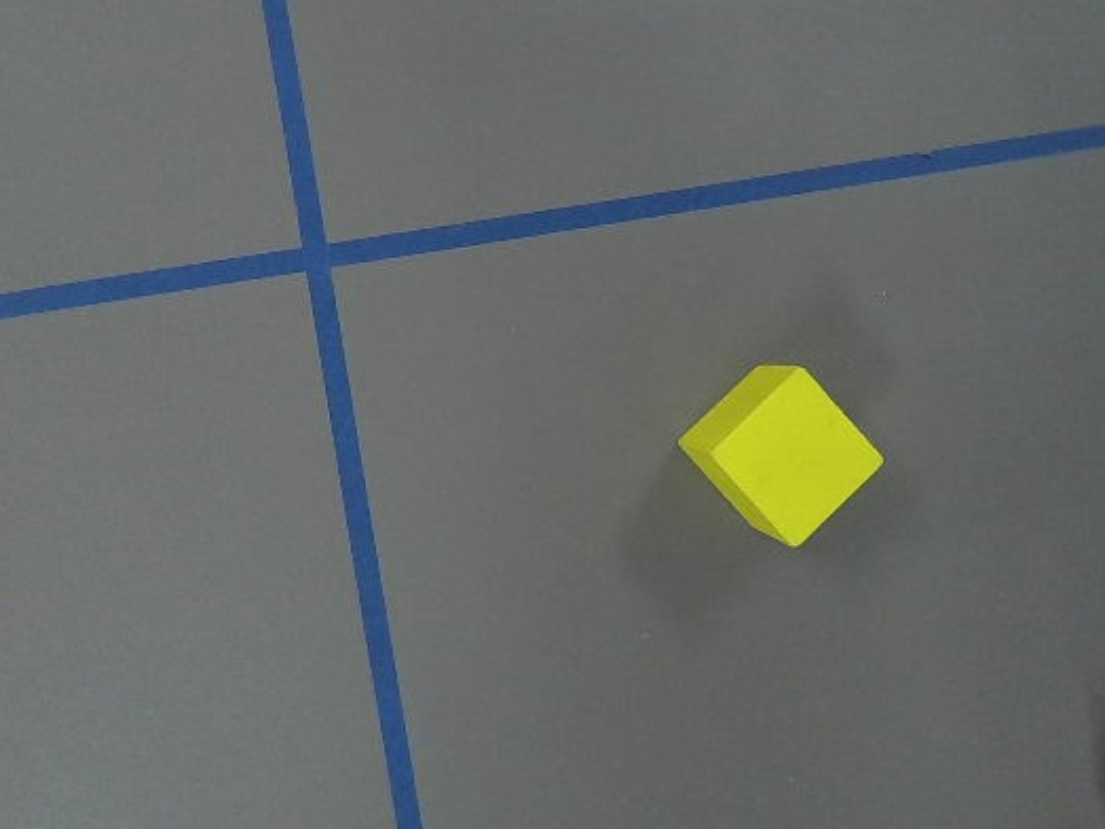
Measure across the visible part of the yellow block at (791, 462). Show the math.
Actual size ≈ 6.3 cm
Edges: (729, 394), (835, 509)
Apparent size = √((835 − 729)² + (509 − 394)²) = 156 px
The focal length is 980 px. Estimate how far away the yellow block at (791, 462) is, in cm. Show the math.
Distance = focal length × actual size ÷ apparent size = 980 × 6.3 ÷ 156 = 39.6 cm
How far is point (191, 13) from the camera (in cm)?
40.3
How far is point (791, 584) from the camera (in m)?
0.422
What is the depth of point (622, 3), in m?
0.421
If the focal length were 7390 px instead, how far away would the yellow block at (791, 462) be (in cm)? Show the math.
Distance = focal length × actual size ÷ apparent size = 7390 × 6.3 ÷ 156 = 298.4 cm
